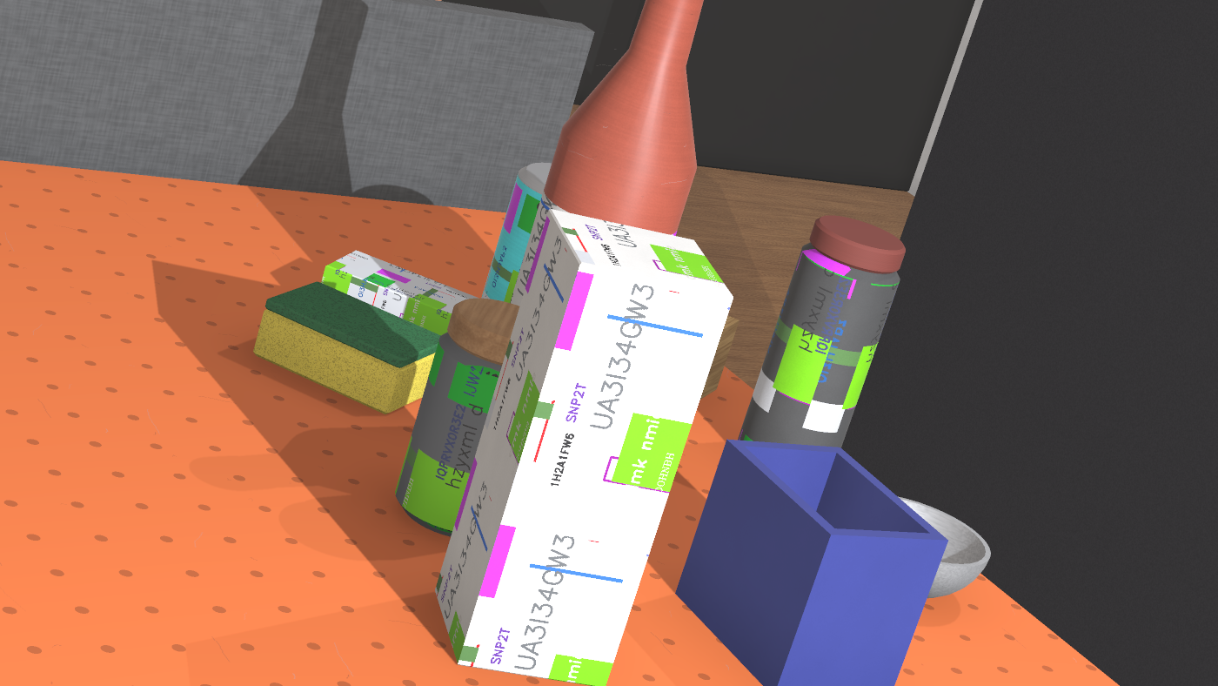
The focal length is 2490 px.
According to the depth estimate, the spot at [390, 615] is 1.2 m from the camera.
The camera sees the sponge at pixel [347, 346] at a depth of 1.4 m.
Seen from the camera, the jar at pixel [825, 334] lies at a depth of 1.5 m.
